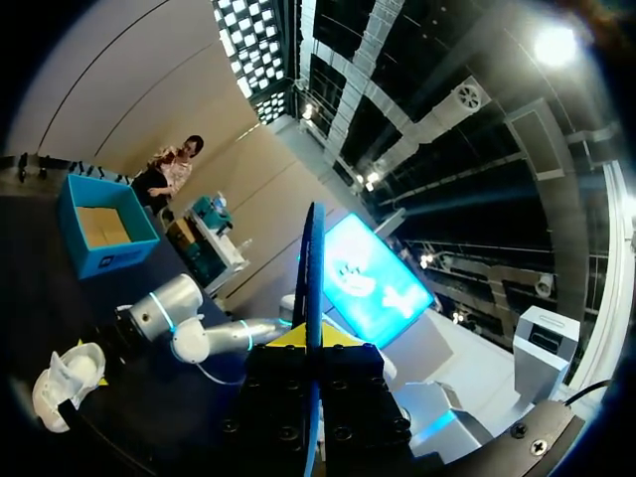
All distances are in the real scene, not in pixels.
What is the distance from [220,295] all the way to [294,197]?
1.41 metres

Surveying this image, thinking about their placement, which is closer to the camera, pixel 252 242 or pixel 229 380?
pixel 229 380

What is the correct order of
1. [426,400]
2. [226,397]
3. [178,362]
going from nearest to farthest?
[426,400]
[178,362]
[226,397]

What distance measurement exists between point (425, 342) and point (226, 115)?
144.10 inches

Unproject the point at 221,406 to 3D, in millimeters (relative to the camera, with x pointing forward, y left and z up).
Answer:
(496, 320, -552)

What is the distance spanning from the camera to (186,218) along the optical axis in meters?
1.75

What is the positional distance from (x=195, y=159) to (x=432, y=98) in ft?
12.56

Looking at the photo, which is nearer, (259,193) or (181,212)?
(181,212)

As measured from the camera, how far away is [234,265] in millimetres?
1766

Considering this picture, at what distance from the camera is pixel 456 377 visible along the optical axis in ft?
5.53

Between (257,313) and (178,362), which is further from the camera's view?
(257,313)

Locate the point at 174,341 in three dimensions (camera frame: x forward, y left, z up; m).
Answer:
(0.369, 0.330, -0.228)

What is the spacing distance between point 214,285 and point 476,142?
4424 millimetres

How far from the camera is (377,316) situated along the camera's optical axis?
1.53m

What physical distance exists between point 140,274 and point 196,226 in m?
1.38

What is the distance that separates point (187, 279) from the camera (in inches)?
17.25

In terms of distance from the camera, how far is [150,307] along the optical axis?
1.123 feet

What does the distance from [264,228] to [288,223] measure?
10.76 inches

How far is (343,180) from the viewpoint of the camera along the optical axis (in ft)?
21.72

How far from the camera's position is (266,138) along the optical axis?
2.41 meters

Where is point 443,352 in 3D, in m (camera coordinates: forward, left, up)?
(2.031, -1.609, -1.368)

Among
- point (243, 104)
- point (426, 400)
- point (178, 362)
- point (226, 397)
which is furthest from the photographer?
point (243, 104)

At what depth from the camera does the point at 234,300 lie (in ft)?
7.15
